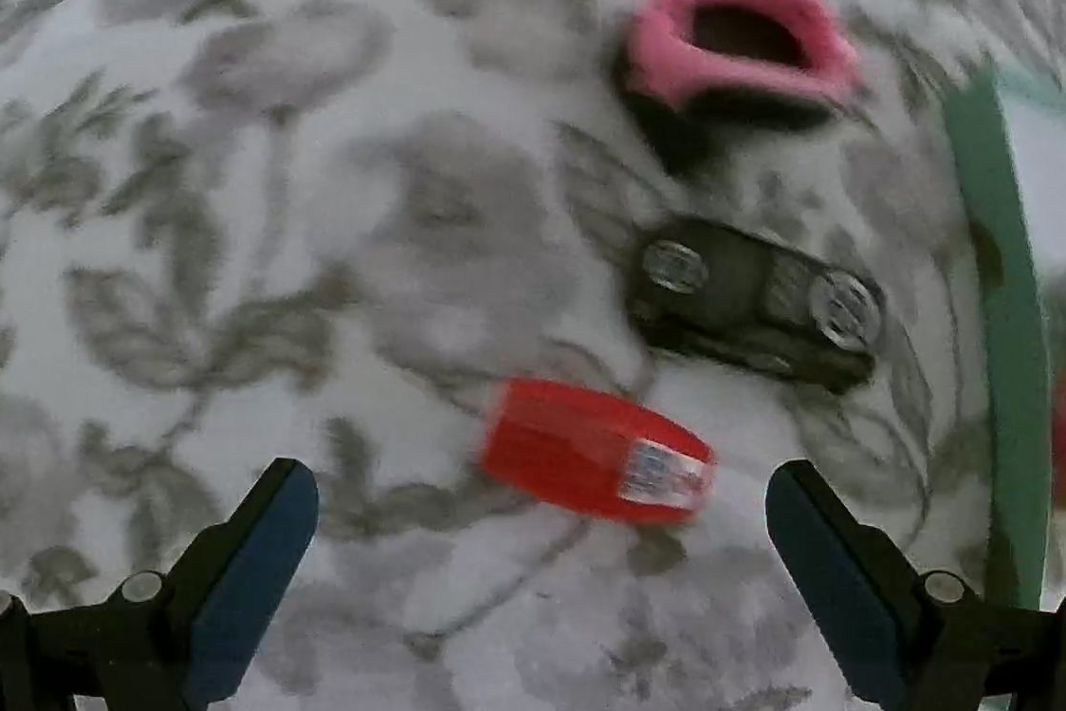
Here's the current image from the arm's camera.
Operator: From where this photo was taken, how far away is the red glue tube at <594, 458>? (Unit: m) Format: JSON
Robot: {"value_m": 0.124}
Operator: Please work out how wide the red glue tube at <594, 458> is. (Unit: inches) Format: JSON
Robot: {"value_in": 1.1}
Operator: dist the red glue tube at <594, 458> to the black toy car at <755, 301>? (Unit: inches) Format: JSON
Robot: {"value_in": 2.1}
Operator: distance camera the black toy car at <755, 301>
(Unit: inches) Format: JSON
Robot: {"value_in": 5.1}
